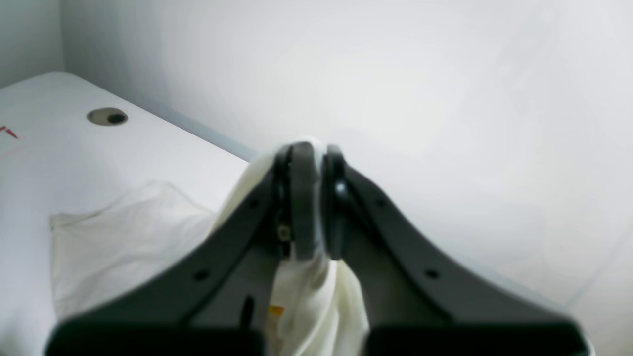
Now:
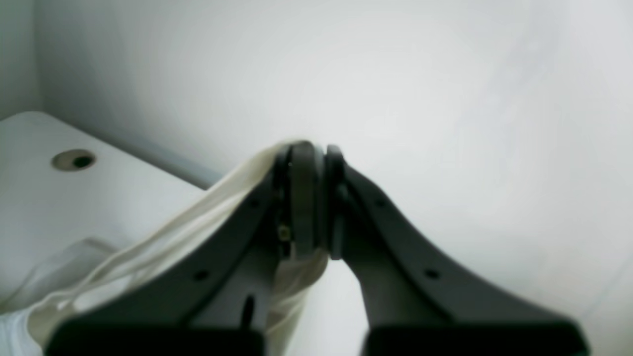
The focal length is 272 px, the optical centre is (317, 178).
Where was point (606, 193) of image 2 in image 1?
[613, 161]
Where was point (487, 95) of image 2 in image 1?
[506, 63]
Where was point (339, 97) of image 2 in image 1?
[363, 64]
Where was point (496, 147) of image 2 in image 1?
[511, 114]
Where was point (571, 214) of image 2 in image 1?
[579, 182]
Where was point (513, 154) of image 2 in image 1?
[527, 122]
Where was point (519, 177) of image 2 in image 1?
[531, 145]
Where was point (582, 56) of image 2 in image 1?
[598, 26]
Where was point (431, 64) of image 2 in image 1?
[455, 32]
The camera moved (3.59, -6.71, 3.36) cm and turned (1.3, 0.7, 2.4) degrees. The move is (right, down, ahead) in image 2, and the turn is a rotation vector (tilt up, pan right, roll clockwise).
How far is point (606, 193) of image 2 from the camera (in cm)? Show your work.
Match in image 1: (613, 161)
Lens distortion: too large to triangulate
Estimated depth ~ 45.1 cm
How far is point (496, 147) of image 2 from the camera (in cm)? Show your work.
Match in image 1: (511, 114)
Lens distortion: small
With the camera's turn undone = (511, 114) rotated by (-1.3, -0.7, -2.4) degrees = (502, 113)
Shift in y = 113 - 147 = -34 px
Pixels from centre = 113 - 178 = -65 px
Depth = (focal length * move down - pixels from centre * move ahead) / shift = (272 * (-6.71) - (-65) * 3.36) / (-34) = (-1825.12 - (-218.4)) / (-34) = -1606.72 / (-34) = 47.3 cm
